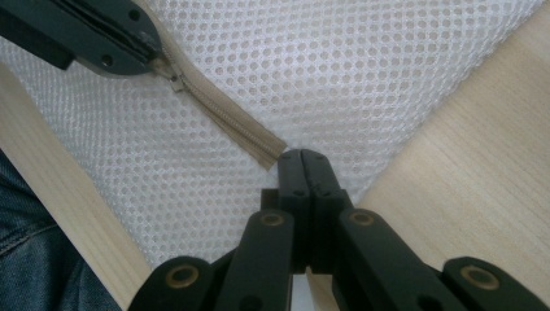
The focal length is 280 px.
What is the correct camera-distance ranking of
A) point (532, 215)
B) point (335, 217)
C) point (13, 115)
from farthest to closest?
point (13, 115)
point (532, 215)
point (335, 217)

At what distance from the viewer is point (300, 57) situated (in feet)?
0.368

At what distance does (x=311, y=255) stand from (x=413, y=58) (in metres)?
0.082

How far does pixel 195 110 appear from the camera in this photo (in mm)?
115

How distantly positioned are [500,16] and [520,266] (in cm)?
9.2

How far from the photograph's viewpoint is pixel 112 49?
84mm

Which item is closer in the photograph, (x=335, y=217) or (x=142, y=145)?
(x=335, y=217)

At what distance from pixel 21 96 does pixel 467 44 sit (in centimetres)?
20.1

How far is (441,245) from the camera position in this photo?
107mm

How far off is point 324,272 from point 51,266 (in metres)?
0.212

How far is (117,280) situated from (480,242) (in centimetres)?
15.1

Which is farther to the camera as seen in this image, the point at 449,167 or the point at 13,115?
the point at 13,115

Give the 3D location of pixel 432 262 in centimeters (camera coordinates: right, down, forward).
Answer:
(6.0, 4.1, 10.7)

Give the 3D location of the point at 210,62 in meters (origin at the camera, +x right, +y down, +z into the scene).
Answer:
(-0.026, -0.038, 0.117)

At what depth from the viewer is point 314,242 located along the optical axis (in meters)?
0.069

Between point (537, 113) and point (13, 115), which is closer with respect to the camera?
point (537, 113)

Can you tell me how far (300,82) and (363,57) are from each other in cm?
2.6

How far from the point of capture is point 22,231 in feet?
0.638

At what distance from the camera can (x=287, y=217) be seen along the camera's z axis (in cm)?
6.4

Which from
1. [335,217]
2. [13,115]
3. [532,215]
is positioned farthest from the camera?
[13,115]

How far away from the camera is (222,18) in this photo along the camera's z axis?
119 mm

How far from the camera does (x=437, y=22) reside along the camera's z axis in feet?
0.343

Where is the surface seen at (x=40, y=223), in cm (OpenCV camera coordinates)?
(-16.8, 4.9, 20.1)
